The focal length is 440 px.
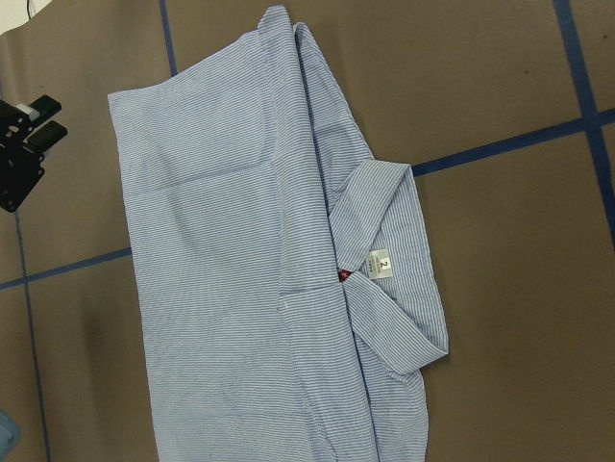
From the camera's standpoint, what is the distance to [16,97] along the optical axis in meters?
0.70

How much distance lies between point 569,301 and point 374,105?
0.745 feet

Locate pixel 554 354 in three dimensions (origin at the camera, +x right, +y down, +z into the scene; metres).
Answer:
(0.185, 0.094, 0.333)

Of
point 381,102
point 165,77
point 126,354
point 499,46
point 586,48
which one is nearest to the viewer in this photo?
point 586,48

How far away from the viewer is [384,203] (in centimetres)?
39.8

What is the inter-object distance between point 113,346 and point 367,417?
35.9cm

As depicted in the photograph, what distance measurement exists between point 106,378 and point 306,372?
0.32 metres

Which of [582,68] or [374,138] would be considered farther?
[374,138]

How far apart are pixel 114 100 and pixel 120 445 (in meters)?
0.45

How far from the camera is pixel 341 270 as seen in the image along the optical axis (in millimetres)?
414

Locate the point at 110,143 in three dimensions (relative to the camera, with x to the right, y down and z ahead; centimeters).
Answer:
(-26.2, -11.3, 58.8)

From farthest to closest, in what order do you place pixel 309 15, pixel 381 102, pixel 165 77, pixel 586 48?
pixel 165 77 > pixel 309 15 > pixel 381 102 > pixel 586 48

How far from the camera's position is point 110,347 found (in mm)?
587

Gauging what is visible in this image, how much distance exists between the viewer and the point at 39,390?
671 mm

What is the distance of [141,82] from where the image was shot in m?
0.56

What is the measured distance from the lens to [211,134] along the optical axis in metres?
0.50

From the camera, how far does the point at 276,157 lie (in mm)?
447

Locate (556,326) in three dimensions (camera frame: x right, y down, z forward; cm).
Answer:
(18.6, 7.3, 33.3)

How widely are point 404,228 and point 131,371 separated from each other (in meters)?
0.40

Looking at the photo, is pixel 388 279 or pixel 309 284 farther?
pixel 309 284

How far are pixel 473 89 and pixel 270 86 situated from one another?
19.9 cm

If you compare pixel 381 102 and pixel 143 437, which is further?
pixel 143 437

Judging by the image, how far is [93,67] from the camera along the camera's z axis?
60.5cm
